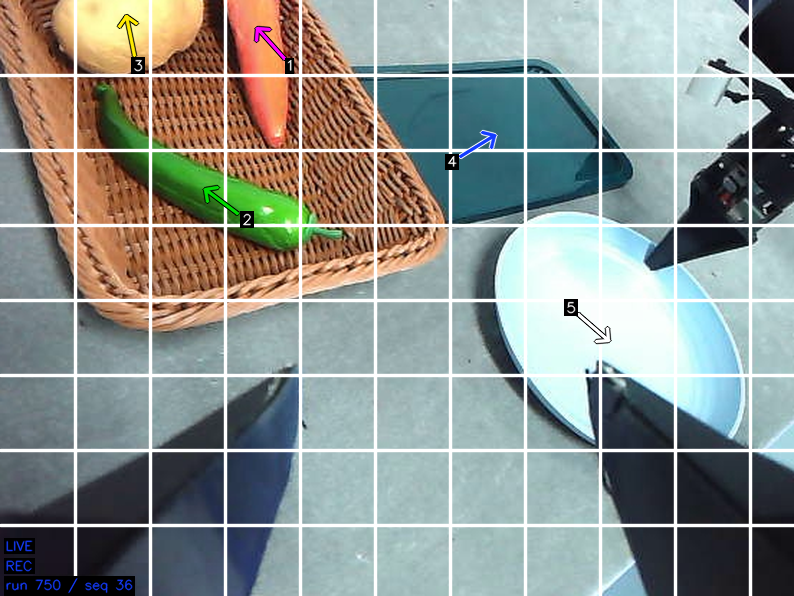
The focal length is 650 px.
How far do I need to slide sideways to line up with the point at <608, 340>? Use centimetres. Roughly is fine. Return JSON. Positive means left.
{"left_cm": -12}
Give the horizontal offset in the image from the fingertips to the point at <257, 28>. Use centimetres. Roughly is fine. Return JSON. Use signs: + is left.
{"left_cm": 13}
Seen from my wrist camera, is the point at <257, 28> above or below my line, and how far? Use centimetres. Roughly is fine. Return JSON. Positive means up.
{"up_cm": 6}
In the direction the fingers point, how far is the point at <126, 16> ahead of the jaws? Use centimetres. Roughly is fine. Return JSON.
{"result_cm": 29}
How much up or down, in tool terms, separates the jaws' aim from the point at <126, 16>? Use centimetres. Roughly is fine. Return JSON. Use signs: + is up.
{"up_cm": 7}
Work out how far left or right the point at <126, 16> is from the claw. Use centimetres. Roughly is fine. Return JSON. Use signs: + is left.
{"left_cm": 19}
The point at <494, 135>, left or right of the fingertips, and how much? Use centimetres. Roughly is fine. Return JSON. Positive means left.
{"left_cm": -4}
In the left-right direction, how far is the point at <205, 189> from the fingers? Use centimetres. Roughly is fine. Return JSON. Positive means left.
{"left_cm": 13}
